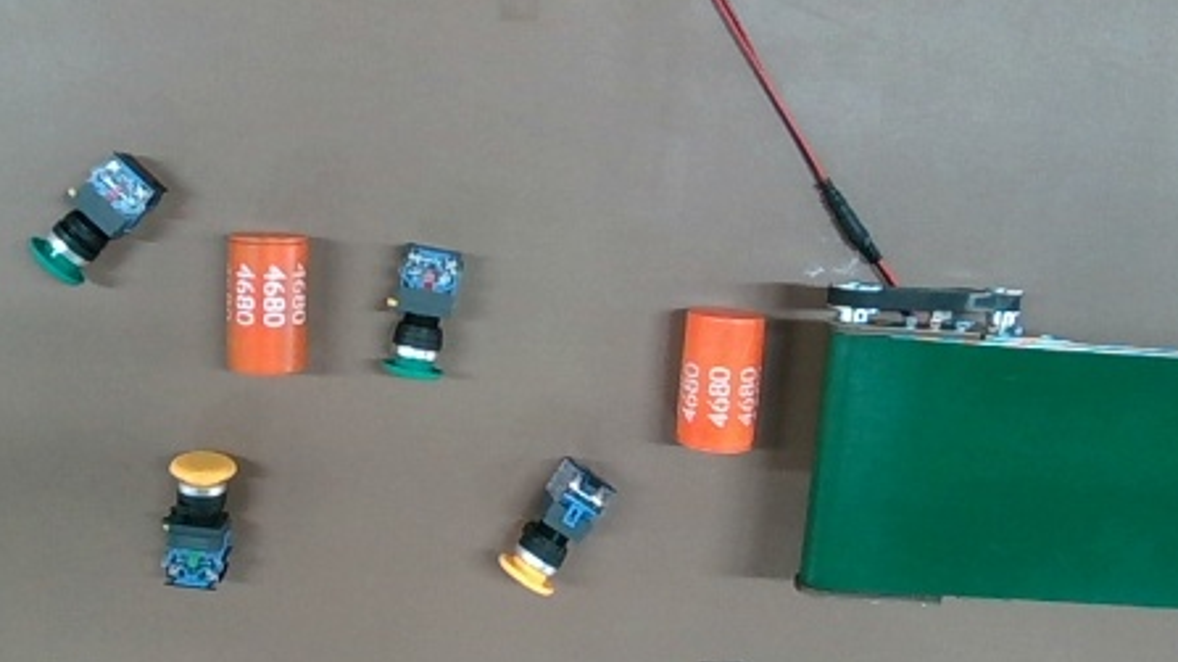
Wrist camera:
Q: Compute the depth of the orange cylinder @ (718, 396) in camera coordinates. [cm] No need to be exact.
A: Close to 59 cm.
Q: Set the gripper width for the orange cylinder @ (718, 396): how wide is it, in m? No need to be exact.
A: That'd be about 0.05 m.
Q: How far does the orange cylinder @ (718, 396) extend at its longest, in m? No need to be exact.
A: Best guess, 0.08 m.
